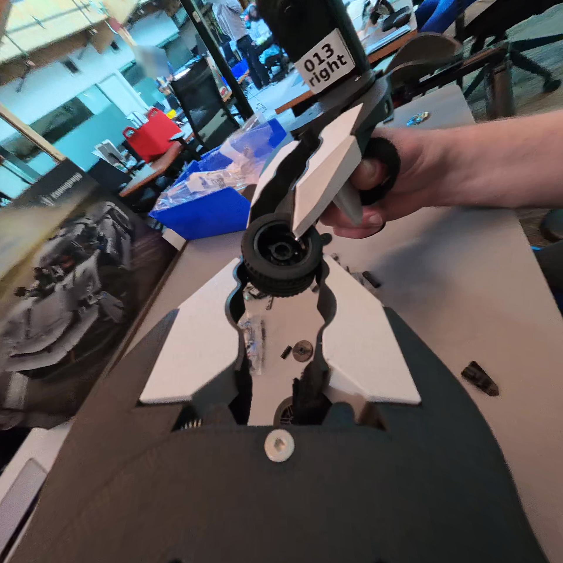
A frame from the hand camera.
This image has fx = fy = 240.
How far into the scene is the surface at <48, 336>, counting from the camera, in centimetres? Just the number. 38.9
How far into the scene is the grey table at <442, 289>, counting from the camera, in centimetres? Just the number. 22.5
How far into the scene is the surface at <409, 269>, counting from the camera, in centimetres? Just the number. 25.3
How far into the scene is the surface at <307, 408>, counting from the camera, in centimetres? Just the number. 20.4
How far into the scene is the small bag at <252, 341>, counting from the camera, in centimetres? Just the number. 29.2
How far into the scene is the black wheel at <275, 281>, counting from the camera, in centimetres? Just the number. 11.7
